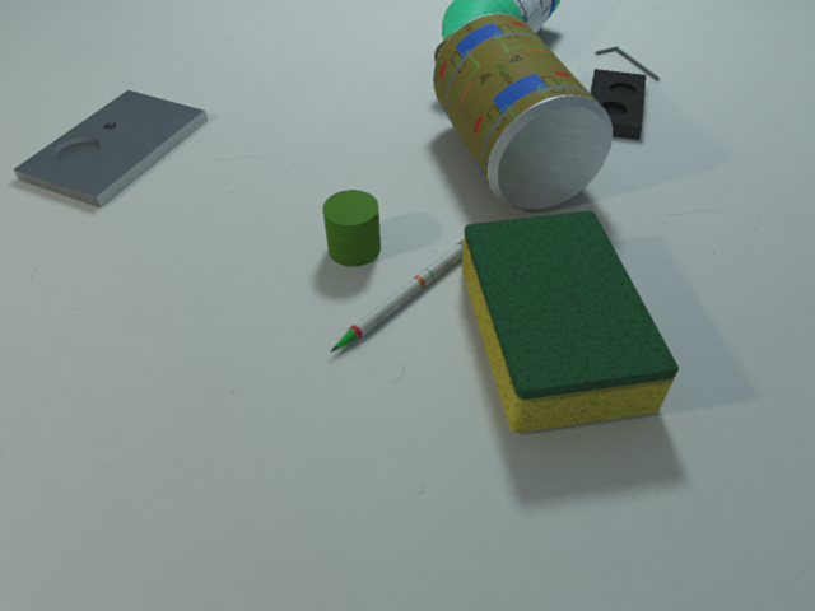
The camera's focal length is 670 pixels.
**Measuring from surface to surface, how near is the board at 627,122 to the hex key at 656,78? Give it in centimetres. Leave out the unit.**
1.3

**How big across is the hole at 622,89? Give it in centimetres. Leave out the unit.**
1.9

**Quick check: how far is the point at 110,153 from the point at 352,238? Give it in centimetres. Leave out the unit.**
19.0

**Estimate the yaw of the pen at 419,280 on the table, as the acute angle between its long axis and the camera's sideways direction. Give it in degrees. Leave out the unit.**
47

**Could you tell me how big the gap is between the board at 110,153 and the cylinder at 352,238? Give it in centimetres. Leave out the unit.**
14.2

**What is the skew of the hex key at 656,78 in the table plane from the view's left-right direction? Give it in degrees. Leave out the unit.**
67

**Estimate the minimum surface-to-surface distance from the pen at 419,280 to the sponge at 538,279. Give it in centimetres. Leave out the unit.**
0.6

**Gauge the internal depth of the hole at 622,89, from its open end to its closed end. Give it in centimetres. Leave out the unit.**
0.3

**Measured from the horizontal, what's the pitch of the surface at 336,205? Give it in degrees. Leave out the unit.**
0

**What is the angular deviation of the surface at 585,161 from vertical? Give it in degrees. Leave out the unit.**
0

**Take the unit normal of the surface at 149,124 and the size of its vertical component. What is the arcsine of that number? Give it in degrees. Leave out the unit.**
90

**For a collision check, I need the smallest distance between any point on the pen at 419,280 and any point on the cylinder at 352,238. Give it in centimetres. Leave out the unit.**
2.9

